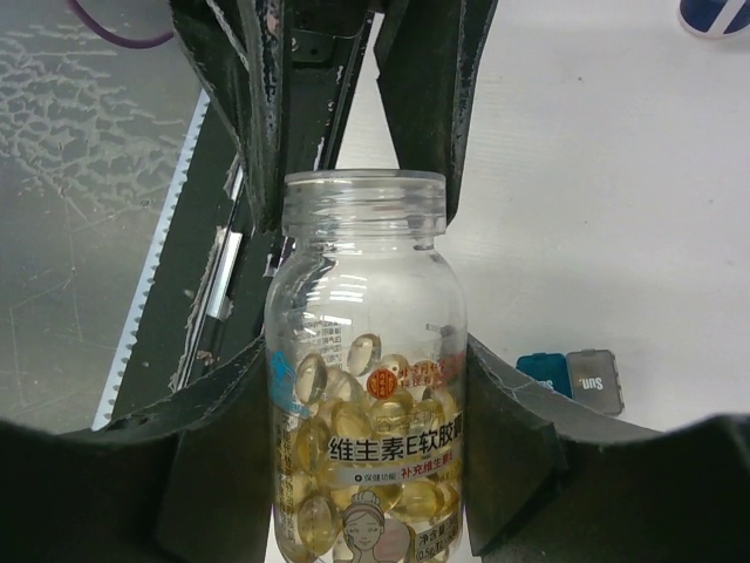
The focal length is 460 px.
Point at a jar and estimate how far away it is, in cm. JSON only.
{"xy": [366, 307], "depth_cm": 9.4}
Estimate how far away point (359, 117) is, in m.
0.37
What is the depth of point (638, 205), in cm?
31.2
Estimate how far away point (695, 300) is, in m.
0.29
